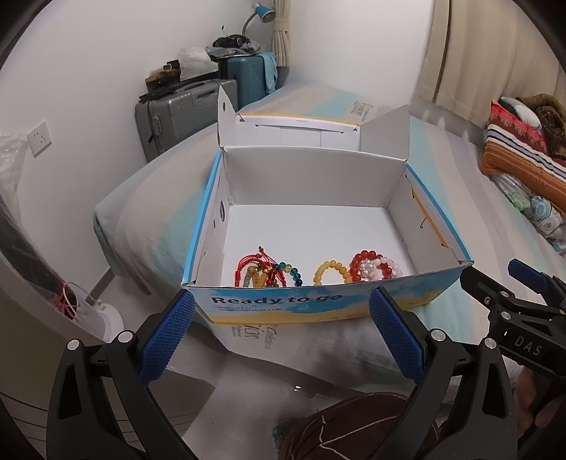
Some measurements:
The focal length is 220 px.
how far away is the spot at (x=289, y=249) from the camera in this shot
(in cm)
34.3 centimeters.
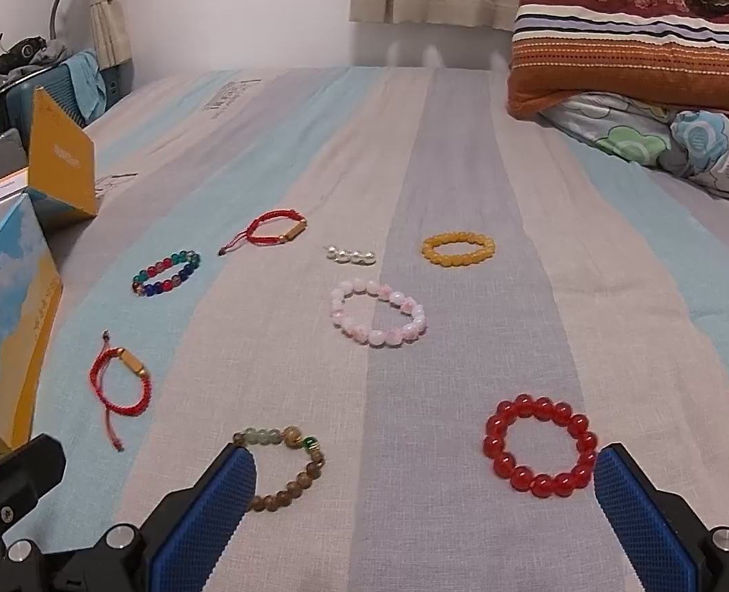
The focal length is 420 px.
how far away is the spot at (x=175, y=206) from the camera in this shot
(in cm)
51.2 centimeters.
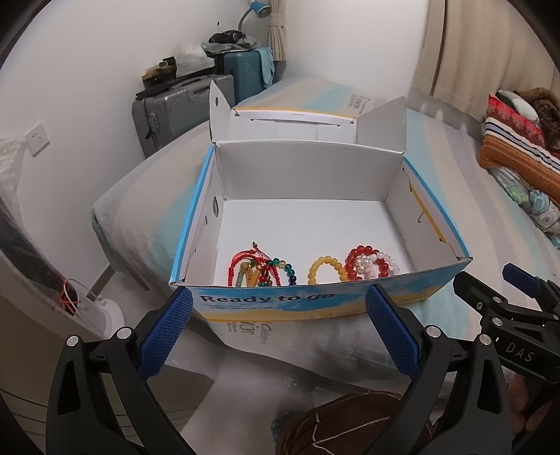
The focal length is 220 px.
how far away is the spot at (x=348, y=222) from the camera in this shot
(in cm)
37.1 centimeters.
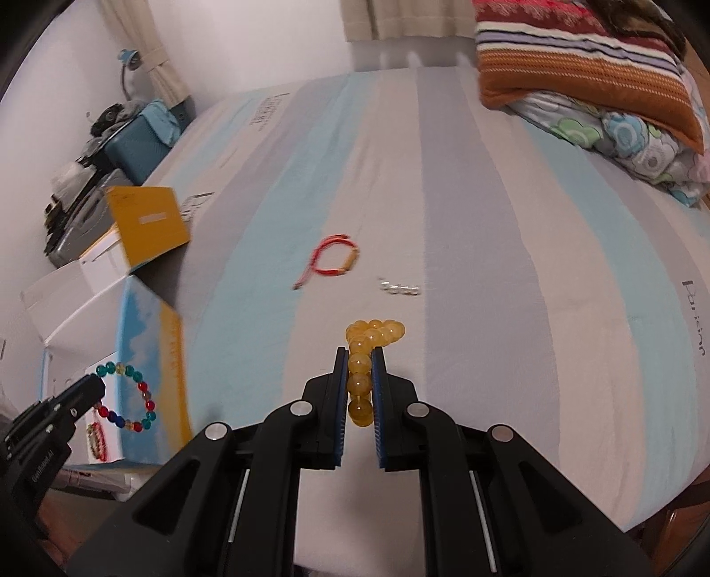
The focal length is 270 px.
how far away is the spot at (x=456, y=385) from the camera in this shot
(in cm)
25.1 centimeters.
